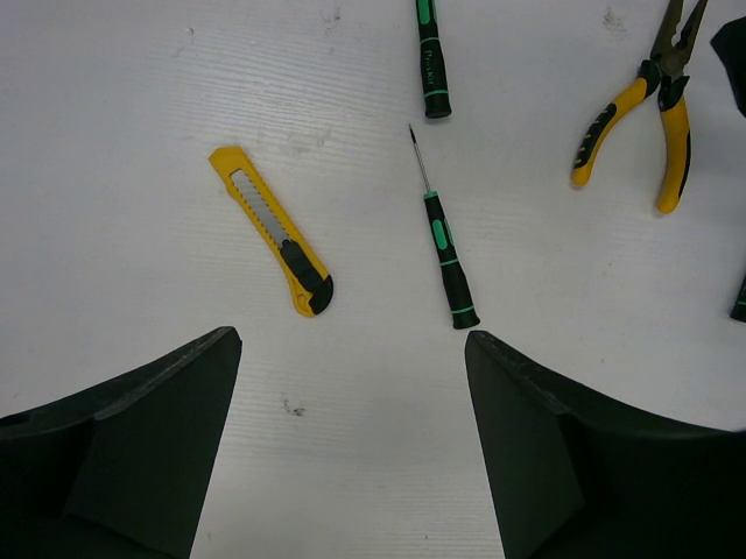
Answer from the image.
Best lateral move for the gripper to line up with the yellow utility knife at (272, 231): left.
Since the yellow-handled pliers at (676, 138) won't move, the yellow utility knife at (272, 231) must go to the right in the image to meet it.
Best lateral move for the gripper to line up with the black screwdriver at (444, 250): right.
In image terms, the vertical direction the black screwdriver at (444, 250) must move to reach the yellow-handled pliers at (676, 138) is up.
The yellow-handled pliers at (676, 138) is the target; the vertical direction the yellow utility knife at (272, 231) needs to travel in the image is up.
